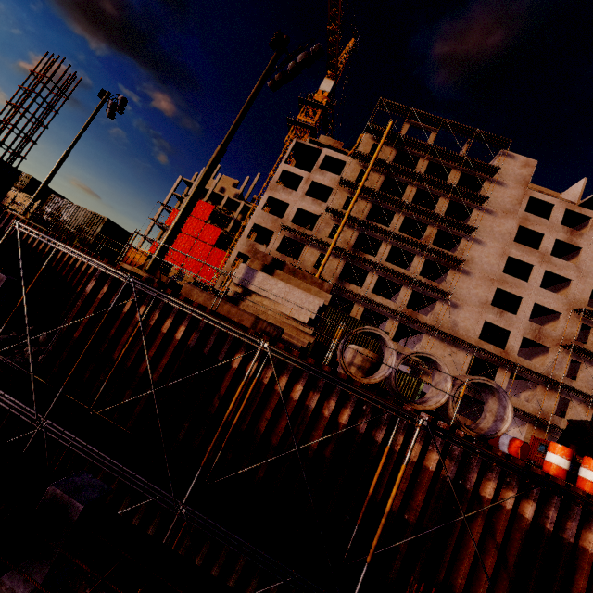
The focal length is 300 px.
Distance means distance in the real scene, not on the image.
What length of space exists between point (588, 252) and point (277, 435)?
41.4 meters

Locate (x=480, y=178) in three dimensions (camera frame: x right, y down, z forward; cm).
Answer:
(2183, -1402, 3519)

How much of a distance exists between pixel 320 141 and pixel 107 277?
133 ft

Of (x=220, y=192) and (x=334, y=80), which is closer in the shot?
(x=334, y=80)

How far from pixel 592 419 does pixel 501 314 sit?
1889cm

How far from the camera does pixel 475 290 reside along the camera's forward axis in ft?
106

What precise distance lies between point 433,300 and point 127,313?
3290 centimetres

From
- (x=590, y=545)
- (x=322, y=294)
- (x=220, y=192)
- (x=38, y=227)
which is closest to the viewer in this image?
(x=590, y=545)

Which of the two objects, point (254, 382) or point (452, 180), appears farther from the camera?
point (452, 180)

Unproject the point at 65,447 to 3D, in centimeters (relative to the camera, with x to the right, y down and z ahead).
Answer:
(-670, 436, 859)

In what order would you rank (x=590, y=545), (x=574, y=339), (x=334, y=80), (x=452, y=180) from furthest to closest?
(x=334, y=80), (x=452, y=180), (x=574, y=339), (x=590, y=545)

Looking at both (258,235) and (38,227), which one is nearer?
(38,227)

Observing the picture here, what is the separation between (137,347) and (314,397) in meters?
5.57

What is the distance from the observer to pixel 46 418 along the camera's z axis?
7.19m

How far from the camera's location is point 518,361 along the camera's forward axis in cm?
3047

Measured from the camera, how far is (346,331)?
27281mm

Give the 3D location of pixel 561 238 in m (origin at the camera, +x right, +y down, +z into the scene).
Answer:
(29.41, -6.44, 32.97)

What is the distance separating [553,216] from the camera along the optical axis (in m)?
33.6

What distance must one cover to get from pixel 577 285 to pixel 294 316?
35938mm

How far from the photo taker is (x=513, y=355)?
30.6 meters

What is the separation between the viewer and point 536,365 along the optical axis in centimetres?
3027

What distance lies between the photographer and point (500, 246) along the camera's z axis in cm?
3325

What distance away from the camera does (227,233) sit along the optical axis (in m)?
61.5
